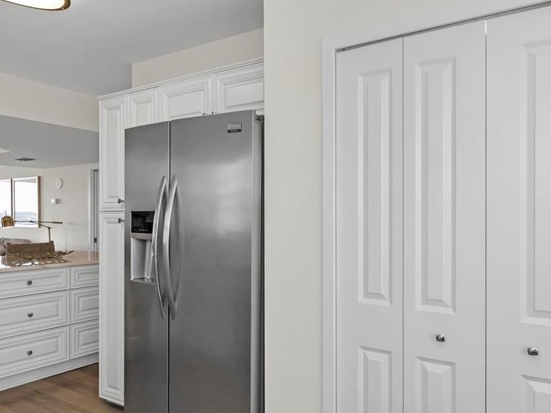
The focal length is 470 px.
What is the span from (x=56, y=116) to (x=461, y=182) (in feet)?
13.5

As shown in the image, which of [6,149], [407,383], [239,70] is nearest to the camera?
[407,383]

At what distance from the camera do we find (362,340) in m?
1.99

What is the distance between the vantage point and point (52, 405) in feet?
11.8

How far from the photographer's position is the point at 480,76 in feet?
5.61

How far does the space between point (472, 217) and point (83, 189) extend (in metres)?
6.88

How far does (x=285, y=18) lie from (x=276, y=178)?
0.78 metres

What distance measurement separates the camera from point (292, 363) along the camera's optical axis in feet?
7.28

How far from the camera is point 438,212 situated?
5.87ft

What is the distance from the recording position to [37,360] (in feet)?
13.6

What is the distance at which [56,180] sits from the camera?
320 inches

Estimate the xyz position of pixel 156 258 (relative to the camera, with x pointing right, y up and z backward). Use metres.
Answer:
(-0.62, -0.29, -2.62)

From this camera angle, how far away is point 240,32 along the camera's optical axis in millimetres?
3388

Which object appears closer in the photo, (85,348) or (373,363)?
(373,363)

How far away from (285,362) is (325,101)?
124cm

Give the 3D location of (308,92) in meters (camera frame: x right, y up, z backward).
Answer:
(0.17, 0.52, -2.23)

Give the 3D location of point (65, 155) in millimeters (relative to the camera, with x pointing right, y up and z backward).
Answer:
(-2721, 654, -6648)

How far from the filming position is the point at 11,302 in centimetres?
398

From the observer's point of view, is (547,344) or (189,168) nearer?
(547,344)

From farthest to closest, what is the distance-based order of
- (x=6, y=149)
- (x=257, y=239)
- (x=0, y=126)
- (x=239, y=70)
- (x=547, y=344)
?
(x=6, y=149) > (x=0, y=126) > (x=239, y=70) > (x=257, y=239) > (x=547, y=344)

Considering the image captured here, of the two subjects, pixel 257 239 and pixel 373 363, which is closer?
pixel 373 363

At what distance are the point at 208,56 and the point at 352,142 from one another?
195cm

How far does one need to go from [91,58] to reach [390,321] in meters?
3.17
